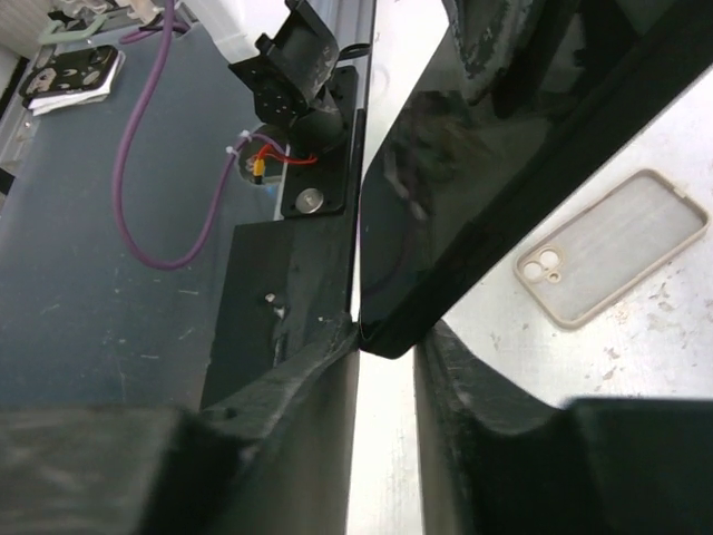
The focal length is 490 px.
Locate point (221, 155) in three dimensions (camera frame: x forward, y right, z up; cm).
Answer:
(58.7, -15.9, 13.3)

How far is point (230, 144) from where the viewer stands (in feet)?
1.940

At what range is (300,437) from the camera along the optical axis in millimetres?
66

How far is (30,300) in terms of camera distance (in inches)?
23.44

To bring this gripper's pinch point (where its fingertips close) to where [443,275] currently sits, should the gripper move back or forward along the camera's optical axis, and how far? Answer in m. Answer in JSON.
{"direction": "back", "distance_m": 0.040}

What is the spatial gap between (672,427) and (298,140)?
1.628 ft

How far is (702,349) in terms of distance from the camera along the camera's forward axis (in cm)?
33.1

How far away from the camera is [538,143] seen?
8.0 cm

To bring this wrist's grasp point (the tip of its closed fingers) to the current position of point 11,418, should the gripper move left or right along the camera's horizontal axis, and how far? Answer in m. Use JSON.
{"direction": "left", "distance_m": 0.033}

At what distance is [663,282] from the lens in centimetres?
35.9

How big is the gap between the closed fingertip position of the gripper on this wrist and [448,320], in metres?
0.271

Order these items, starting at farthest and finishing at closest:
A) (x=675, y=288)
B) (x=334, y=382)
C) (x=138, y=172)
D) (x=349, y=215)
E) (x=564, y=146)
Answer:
1. (x=138, y=172)
2. (x=349, y=215)
3. (x=675, y=288)
4. (x=334, y=382)
5. (x=564, y=146)

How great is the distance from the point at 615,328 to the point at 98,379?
1.600ft

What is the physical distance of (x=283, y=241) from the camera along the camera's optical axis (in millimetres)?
497

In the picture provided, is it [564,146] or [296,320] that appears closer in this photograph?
[564,146]

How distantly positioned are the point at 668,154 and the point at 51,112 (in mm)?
825

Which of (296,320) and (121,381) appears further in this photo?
(121,381)

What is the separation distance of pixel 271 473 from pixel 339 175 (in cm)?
46.8

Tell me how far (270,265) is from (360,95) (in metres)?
0.227

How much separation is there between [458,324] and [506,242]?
31.7 centimetres

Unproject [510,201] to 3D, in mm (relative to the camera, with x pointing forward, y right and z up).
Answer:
(87, 29, 12)

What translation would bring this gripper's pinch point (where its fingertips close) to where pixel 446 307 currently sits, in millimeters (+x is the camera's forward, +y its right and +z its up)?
(-31, 13, 8)

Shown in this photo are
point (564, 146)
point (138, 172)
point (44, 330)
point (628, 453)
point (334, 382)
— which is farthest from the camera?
point (138, 172)

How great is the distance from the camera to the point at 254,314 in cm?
47.2

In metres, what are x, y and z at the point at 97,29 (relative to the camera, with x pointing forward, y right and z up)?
(0.807, -0.416, 0.384)

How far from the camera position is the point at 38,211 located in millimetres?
664

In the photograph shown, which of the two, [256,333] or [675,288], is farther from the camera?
[256,333]
